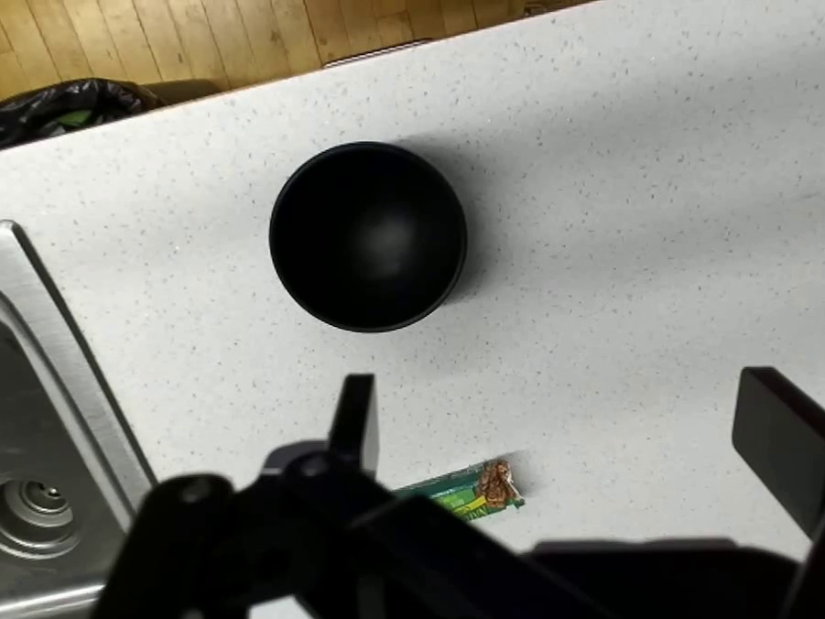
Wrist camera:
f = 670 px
Width of the black bowl @ 368,236 please. Roughly is fine. Tell me briefly.
=> Approximately 12 centimetres.
which is nearer, the green bar @ 466,492 or the black bowl @ 368,236
Answer in a sentence.
=> That would be the black bowl.
How far apart are the black bowl @ 368,236 and the green bar @ 466,492 in real space, point to point? Roughly is fine. Tell me briefly.
=> Around 23 centimetres, point to point.
